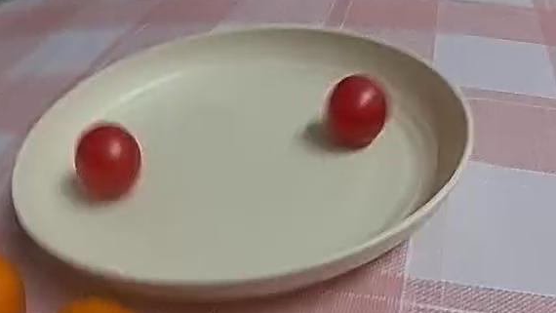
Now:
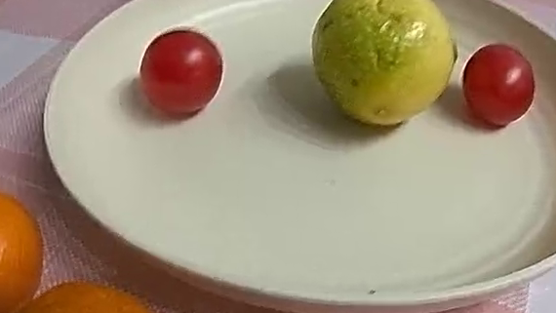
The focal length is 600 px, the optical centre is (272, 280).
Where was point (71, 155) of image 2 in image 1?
[37, 219]
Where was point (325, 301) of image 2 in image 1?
[228, 283]
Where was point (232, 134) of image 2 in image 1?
[161, 185]
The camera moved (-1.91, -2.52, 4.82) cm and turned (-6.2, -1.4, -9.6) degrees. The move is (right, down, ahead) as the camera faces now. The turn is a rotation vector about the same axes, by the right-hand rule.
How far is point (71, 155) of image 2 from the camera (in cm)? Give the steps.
In image 1: (37, 219)
Lens distortion: too large to triangulate
Estimated depth ≈ 17.7 cm
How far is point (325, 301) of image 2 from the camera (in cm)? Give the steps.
In image 1: (228, 283)
Lens distortion: small
With the camera's turn undone = (228, 283) rotated by (6.2, 1.4, 9.6) degrees = (248, 212)
Disparity in y = 212 − 301 = -89 px
Pixels from centre = 212 − 280 = -68 px
Depth = (focal length × move down − pixels from centre × move ahead) / disparity = (600 × (-2.52) − (-68) × 4.82) / (-89) = (-1512 − (-327.76)) / (-89) = -1184.24 / (-89) = 13.3 cm
